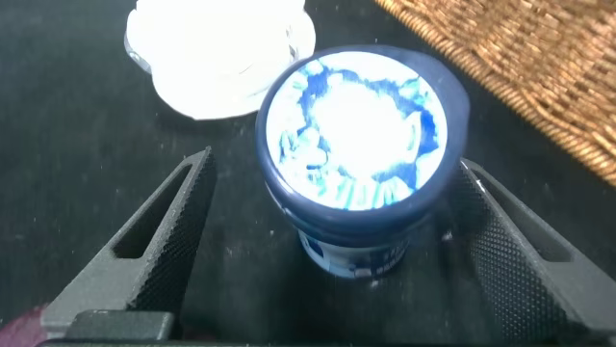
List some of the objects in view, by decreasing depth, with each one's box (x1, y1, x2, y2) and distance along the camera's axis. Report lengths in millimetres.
1. brown wicker basket: [375, 0, 616, 186]; 120 mm
2. blue lidded jar: [256, 45, 470, 278]; 64 mm

